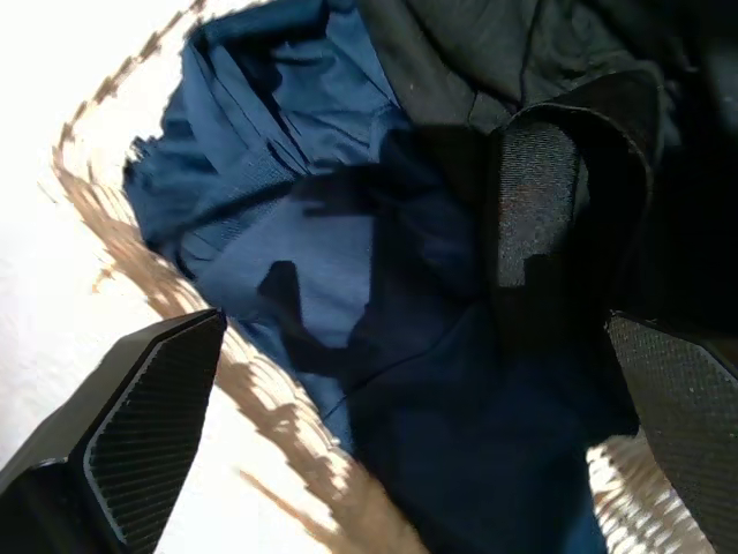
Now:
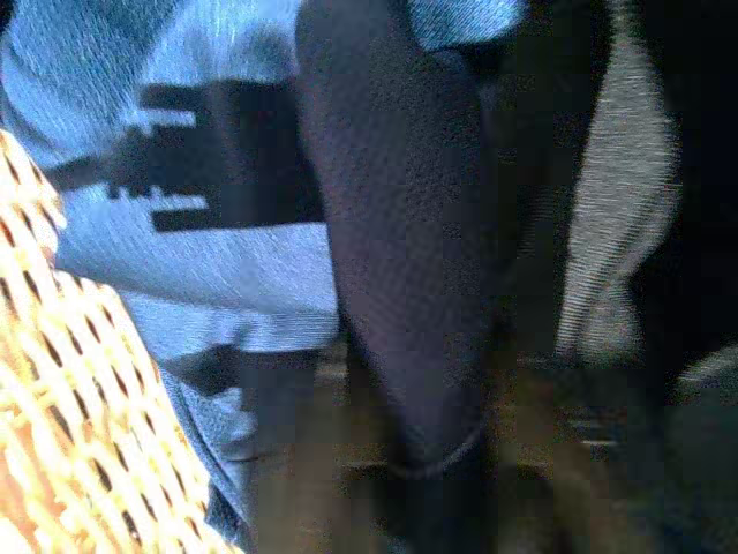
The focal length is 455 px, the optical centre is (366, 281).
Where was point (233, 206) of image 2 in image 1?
[316, 293]
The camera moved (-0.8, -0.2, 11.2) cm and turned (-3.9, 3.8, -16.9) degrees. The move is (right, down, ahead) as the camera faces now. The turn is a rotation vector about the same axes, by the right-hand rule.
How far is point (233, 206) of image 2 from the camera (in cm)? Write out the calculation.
In image 1: (316, 293)
Lens distortion: small
With the camera's turn undone = (316, 293) rotated by (3.9, -3.8, 16.9) degrees = (289, 243)
Shift in x = 289 - 233 = 56 px
Pixels from centre = 289 - 366 = -77 px
Depth = (focal length * move right - pixels from centre * move ahead) / shift = (455 * (-0.8) - (-77) * 11.2) / 56 = (-364 - (-862.4)) / 56 = 498.4 / 56 = 8.9 cm
